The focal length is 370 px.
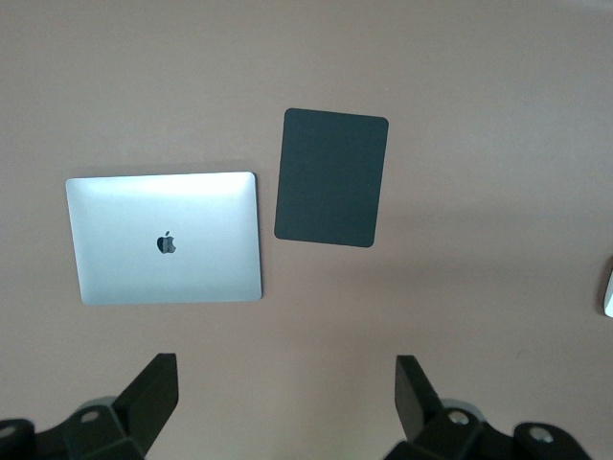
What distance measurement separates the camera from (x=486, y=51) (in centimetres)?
57.0

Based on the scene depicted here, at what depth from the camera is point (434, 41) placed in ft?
1.862

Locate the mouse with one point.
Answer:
(610, 288)

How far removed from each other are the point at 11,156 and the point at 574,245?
93.5 cm

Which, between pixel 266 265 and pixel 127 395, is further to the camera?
pixel 266 265

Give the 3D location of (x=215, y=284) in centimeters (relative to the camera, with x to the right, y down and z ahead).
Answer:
(-15.8, 8.3, 62.0)

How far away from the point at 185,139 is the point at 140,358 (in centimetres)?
38.6

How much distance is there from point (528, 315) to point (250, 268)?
484 millimetres

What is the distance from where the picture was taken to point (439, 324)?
2.096 ft

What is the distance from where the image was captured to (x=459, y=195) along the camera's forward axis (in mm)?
604

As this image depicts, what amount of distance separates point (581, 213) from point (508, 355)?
0.271m

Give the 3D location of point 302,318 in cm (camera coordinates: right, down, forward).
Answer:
(-1.3, 14.5, 63.6)

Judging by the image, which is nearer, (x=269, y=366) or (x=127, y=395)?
(x=127, y=395)

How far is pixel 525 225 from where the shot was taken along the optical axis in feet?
2.012

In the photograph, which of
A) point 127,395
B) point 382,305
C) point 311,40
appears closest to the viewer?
point 127,395

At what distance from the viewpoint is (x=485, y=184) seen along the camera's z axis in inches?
23.70

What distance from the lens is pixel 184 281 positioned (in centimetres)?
61.9

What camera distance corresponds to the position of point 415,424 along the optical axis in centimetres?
12.4
